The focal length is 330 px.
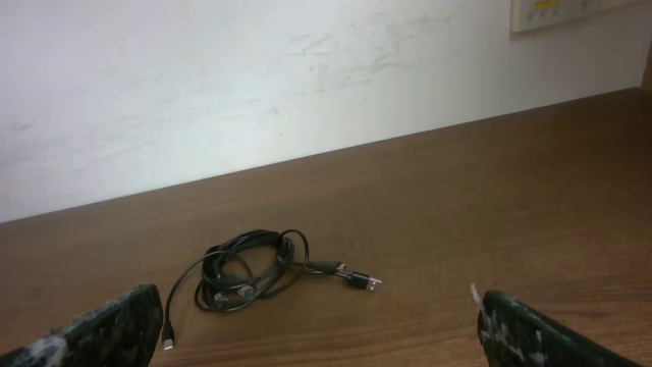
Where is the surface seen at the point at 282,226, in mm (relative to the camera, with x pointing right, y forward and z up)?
(-55, 450, -60)

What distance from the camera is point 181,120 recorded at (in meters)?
0.604

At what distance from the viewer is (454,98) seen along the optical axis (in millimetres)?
600

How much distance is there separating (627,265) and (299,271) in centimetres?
30.1

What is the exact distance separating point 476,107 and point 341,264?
434 mm

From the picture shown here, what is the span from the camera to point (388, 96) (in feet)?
1.956

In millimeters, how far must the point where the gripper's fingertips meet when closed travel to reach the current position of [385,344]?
205

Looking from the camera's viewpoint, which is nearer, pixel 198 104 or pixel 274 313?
pixel 274 313

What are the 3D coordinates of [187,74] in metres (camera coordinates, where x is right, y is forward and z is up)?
(-0.233, 0.568, 0.185)

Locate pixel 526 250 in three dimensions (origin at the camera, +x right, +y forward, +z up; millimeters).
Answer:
(200, 322, -67)

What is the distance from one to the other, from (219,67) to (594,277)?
0.571 m

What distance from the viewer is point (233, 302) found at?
1.124 feet

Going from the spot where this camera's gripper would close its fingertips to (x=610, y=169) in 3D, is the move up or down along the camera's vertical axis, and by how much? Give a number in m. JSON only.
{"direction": "up", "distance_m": 0.050}

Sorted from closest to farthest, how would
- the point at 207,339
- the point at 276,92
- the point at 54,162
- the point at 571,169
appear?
the point at 207,339 < the point at 571,169 < the point at 276,92 < the point at 54,162

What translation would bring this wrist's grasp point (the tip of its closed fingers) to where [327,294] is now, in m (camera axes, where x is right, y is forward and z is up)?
(0.005, 0.233, -0.076)

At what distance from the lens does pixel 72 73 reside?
56.0cm

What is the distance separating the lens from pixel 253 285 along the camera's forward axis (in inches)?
14.11

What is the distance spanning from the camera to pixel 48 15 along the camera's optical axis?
0.521 m

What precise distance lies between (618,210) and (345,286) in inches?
11.63

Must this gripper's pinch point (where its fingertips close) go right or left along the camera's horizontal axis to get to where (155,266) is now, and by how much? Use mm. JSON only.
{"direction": "left", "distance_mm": 220}

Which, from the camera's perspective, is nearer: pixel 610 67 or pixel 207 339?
pixel 207 339

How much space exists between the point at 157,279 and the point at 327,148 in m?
0.367

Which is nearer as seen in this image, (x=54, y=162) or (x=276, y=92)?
(x=276, y=92)

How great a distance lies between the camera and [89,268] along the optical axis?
1.515ft

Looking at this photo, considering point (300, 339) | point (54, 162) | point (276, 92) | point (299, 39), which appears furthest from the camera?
point (54, 162)

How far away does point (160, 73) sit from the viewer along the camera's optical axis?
0.566 m

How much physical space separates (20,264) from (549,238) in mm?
727
